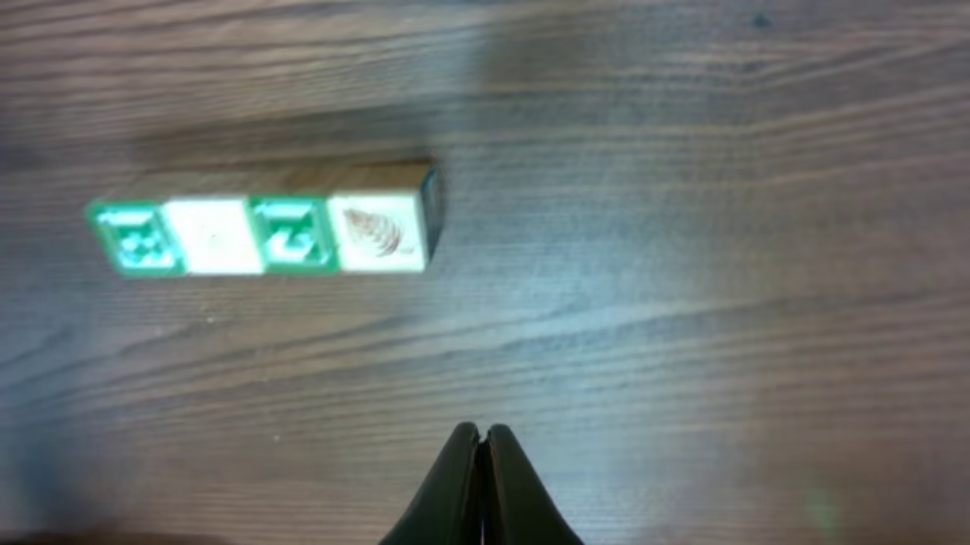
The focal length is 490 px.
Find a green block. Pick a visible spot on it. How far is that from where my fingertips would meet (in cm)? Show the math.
Where the fingertips would meet: at (479, 451), depth ≈ 9.5 cm
Green block: at (291, 224), depth ≈ 16.5 cm
Forward = object depth − fingertip depth = 16.5 − 9.5 = 7.0 cm
Right of the fingertips ≈ -6.3 cm
Down from the fingertips ≈ -5.0 cm
Distance = √(forward² + right² + down²) = √(7.0² + (-6.3)² + (-5.0)²) = 10.7 cm
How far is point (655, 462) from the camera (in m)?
0.25
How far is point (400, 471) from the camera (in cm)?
27.9
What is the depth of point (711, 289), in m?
0.20
